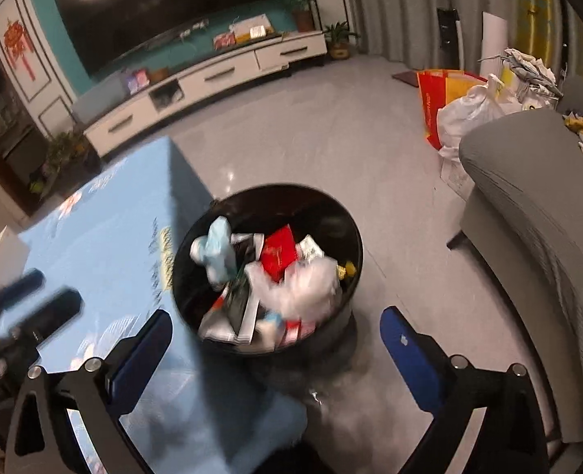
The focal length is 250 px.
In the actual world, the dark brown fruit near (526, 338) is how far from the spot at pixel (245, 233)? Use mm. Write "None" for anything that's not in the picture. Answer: None
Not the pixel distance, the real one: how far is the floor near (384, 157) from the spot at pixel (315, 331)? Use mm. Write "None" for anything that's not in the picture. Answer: ~941 mm
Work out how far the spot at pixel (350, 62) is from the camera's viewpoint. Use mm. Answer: ~1806 mm
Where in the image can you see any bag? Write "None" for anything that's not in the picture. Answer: (302, 288)
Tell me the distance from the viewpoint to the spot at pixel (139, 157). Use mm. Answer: ~510 mm
